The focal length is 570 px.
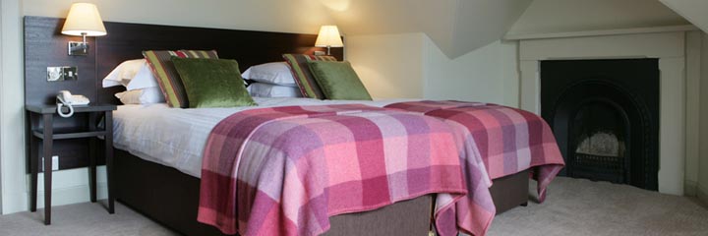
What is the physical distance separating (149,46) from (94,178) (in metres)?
0.92

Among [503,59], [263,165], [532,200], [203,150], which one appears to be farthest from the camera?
[503,59]

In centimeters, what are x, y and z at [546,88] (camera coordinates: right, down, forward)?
(154, -23, 455)

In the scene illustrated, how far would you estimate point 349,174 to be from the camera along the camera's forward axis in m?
2.10

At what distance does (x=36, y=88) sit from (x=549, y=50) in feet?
11.7

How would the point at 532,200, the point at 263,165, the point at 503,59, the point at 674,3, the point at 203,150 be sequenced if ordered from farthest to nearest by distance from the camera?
the point at 503,59 > the point at 532,200 > the point at 674,3 > the point at 203,150 > the point at 263,165

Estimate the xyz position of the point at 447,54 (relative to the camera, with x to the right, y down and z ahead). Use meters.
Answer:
(0.78, -0.52, 4.69)

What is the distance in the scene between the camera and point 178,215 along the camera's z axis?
8.77 feet

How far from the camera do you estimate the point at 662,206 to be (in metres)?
3.44

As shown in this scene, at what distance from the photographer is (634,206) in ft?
11.4

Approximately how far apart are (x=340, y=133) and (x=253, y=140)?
1.07ft

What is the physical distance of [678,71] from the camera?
3775 millimetres

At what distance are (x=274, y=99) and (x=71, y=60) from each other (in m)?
1.26

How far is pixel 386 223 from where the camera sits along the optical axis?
2.28 meters

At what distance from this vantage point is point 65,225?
9.82 feet

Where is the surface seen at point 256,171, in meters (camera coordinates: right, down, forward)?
(-0.34, 0.19, 1.98)

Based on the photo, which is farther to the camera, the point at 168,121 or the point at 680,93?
the point at 680,93

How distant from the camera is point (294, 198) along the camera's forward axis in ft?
6.24

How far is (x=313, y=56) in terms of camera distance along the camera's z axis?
14.1 feet

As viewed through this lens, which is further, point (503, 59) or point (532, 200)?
point (503, 59)

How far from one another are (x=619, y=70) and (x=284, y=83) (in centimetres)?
242

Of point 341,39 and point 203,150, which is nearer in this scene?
point 203,150

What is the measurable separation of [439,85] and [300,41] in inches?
47.2
